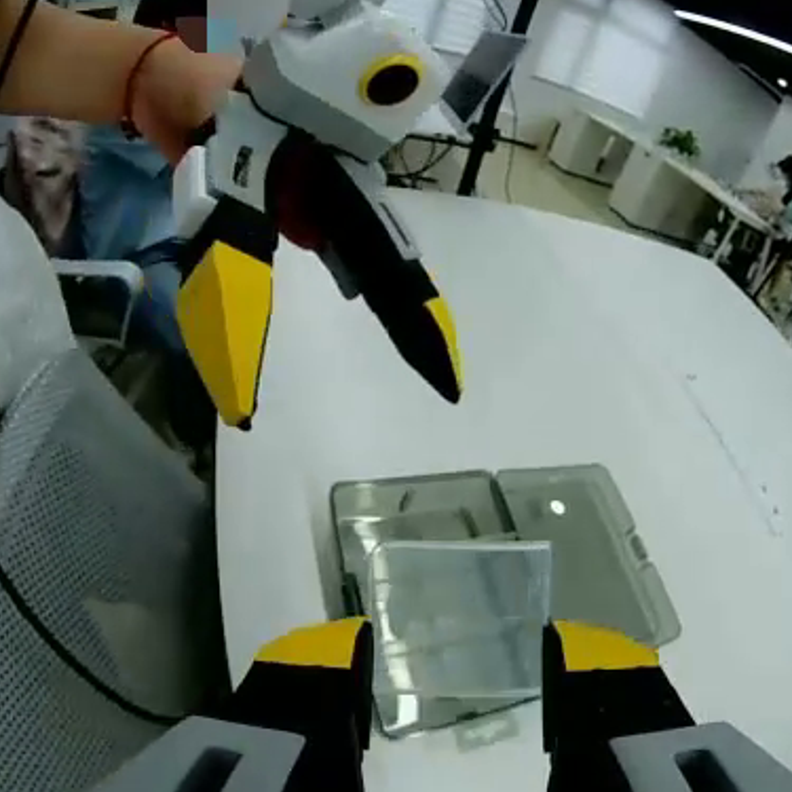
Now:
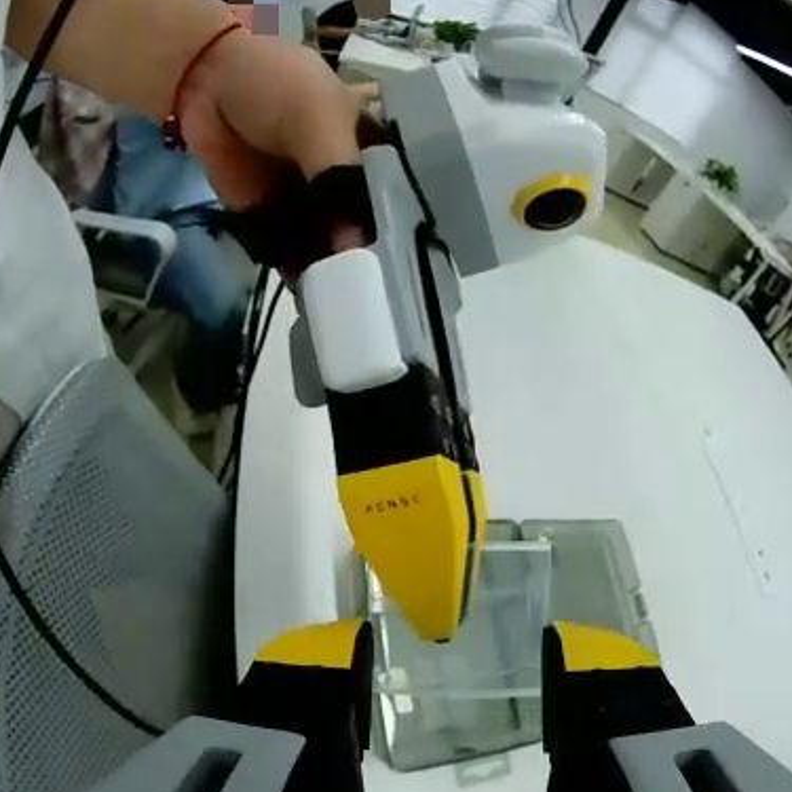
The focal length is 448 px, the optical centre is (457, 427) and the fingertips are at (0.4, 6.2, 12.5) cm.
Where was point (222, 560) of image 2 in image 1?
[204, 545]
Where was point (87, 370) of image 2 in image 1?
[56, 361]
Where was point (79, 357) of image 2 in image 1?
[48, 352]
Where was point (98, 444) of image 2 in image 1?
[70, 426]
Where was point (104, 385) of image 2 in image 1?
[72, 372]
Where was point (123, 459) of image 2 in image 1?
[96, 442]
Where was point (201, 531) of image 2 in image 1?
[180, 517]
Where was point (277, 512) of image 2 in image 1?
[255, 494]
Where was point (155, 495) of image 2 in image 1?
[130, 478]
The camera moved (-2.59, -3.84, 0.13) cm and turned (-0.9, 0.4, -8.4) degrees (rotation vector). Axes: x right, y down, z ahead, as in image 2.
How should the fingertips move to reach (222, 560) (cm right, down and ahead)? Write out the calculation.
Match in image 1: (204, 545)
Lens distortion: too large to triangulate
Depth by eye ≈ 27.3 cm
Right of the camera ≈ -16.4 cm
Down from the camera ≈ 9.4 cm
From the fingertips = (right, down, depth) - fingertips = (-16.4, 9.4, 27.3) - (0.4, 6.2, 12.5) = (-16.8, 3.2, 14.8) cm
If I closed now, would that point be between the fingertips? no
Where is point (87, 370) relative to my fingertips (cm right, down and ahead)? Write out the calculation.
Match in image 1: (56, 361)
Lens distortion: too large to triangulate
Depth by eye ≈ 15.1 cm
Right of the camera ≈ -16.8 cm
Down from the camera ≈ -2.6 cm
From the fingertips = (right, down, depth) - fingertips = (-16.8, -2.6, 15.1) - (0.4, 6.2, 12.5) = (-17.2, -8.8, 2.6) cm
If I closed now, would that point be between the fingertips? no
